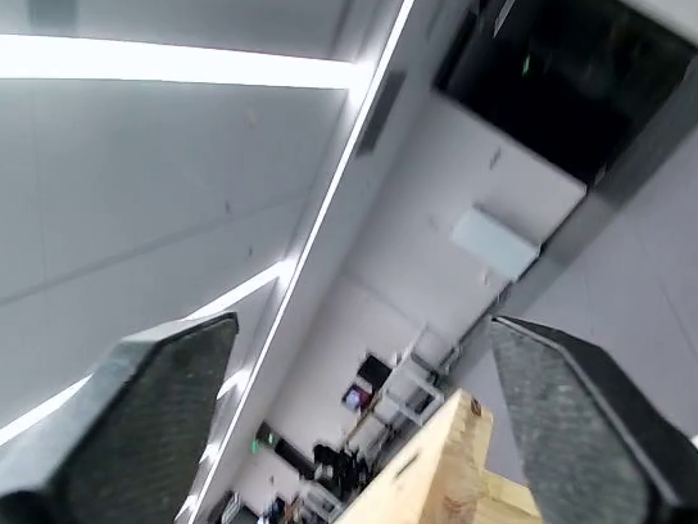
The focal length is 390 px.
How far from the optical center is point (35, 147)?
166.8 cm

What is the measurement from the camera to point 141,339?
0.249ft

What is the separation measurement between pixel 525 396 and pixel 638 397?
0.075ft

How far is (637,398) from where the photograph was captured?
0.059 metres

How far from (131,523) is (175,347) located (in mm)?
30

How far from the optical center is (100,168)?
1949 mm

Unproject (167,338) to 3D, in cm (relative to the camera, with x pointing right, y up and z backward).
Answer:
(-3.5, -1.5, -7.6)

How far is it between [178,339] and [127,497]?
0.028 meters

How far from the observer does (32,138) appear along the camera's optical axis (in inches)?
64.73

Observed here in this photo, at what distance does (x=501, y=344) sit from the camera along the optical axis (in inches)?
3.55

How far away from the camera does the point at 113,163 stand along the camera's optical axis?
1.995 m

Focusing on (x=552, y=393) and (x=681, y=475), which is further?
(x=552, y=393)

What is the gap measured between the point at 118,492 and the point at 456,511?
0.098 m

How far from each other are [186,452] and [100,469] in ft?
0.069

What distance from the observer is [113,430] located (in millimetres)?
60

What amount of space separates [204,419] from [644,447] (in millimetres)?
81

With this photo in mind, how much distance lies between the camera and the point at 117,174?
2043mm

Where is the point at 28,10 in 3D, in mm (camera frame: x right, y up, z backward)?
(-1067, 834, -1397)

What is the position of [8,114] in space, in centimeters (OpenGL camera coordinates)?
(-125.7, 53.9, -153.3)
